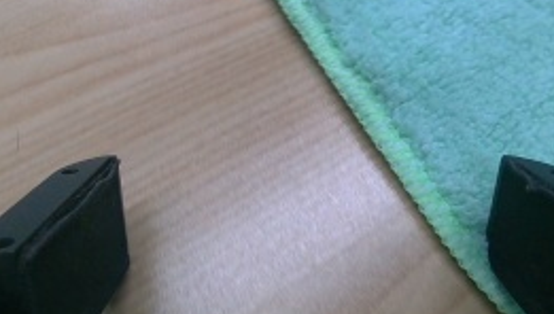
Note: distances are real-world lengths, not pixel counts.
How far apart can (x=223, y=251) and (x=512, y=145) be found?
0.221 feet

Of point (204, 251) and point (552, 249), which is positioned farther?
point (204, 251)

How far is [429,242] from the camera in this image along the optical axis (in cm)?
10.1

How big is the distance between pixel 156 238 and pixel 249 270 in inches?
0.87

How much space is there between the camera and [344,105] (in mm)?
115

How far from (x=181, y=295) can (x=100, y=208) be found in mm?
29

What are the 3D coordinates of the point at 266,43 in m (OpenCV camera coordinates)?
(-0.003, -0.031, 0.129)

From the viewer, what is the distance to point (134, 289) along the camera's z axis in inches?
3.80

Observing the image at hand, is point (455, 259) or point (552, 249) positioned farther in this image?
point (455, 259)

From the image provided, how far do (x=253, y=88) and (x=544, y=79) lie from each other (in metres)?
0.07

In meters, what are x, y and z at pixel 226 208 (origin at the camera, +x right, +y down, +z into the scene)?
(-0.012, 0.012, 0.106)

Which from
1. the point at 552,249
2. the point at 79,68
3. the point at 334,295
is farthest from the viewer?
the point at 79,68

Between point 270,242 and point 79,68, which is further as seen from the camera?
point 79,68

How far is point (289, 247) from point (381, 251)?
0.02m

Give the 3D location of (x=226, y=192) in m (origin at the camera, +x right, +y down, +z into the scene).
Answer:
(-0.012, 0.008, 0.108)

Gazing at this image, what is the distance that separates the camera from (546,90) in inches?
4.26

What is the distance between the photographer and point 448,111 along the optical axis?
104 mm

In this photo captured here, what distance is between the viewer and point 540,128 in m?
0.10

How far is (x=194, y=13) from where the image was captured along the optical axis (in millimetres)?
134

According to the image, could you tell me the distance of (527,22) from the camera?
122 mm

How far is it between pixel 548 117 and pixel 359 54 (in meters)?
0.04

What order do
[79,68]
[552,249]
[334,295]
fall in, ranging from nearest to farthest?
[552,249]
[334,295]
[79,68]

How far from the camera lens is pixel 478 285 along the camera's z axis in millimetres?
96
